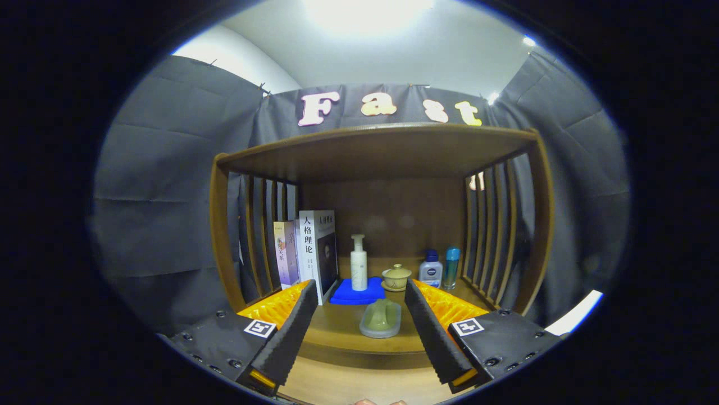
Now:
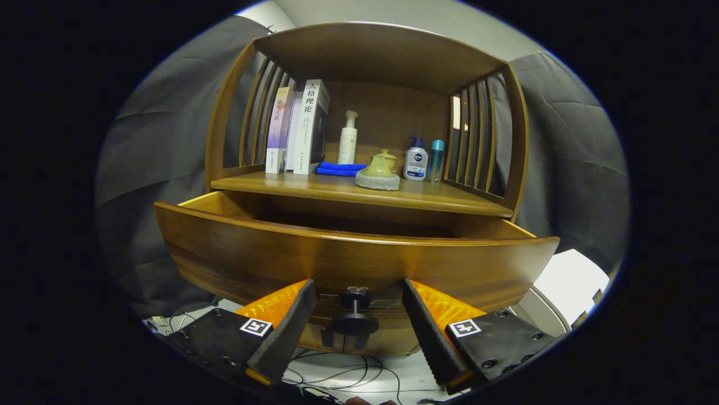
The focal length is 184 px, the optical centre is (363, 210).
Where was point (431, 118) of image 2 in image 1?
[445, 210]
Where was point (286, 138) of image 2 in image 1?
[296, 275]
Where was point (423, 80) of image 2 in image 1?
[429, 171]
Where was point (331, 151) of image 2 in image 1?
[346, 266]
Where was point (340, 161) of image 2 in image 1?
[354, 284]
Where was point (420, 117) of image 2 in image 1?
[433, 214]
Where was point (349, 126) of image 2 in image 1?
[357, 250]
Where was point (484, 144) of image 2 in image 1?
[500, 255]
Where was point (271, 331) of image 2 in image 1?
on the gripper
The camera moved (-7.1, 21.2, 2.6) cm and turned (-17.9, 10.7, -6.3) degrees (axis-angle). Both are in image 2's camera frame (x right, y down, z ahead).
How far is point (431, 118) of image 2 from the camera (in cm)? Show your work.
Same point in image 1: (445, 210)
Lens distortion: too large to triangulate
Estimated depth ≈ 51.5 cm
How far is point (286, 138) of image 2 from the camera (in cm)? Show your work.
Same point in image 1: (296, 275)
Lens distortion: too large to triangulate
Estimated depth ≈ 36.7 cm
